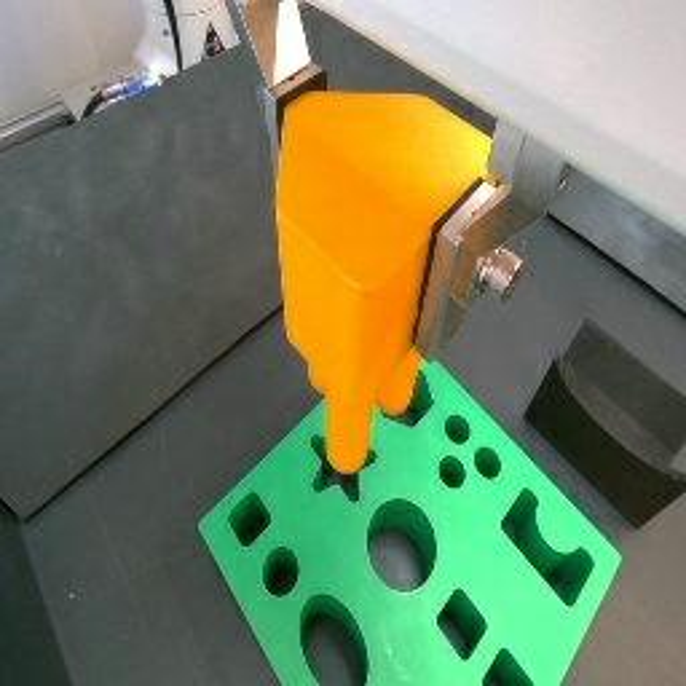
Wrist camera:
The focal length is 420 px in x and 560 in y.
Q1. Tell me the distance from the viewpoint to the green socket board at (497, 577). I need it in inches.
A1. about 12.2 in

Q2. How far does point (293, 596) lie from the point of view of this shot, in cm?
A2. about 30.2 cm

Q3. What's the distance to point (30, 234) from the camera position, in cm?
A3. about 34.9 cm

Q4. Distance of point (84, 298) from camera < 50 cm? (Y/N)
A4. Y

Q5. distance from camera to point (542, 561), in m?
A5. about 0.337 m

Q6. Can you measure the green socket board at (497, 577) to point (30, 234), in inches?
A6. about 16.8 in

